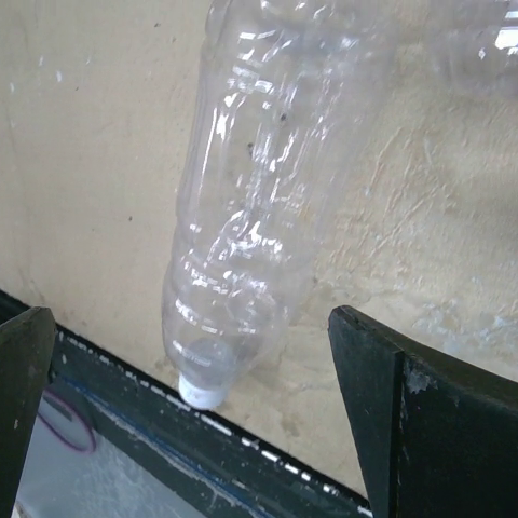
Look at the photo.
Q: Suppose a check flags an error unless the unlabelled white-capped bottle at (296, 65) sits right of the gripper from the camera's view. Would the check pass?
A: Yes.
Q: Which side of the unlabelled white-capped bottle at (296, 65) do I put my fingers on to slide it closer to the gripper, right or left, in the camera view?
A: Right.
